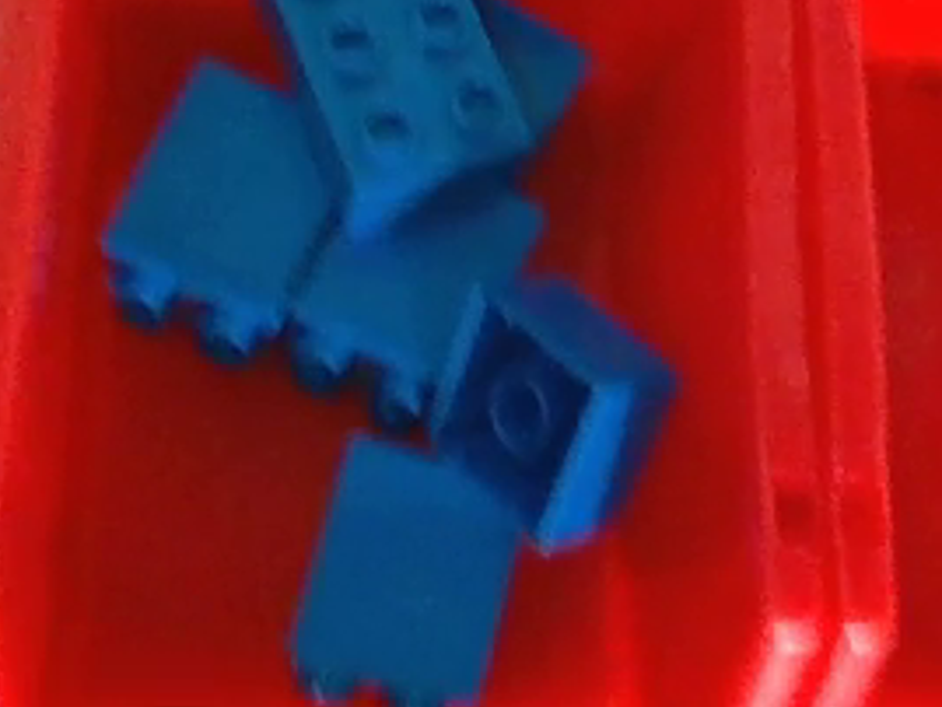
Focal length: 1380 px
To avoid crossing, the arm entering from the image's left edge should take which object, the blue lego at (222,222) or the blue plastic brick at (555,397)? the blue lego
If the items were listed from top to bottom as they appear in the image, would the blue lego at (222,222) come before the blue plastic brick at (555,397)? yes
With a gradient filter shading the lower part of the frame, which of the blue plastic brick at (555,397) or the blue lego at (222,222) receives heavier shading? the blue plastic brick
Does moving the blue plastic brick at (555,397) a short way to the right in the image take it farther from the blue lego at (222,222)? yes
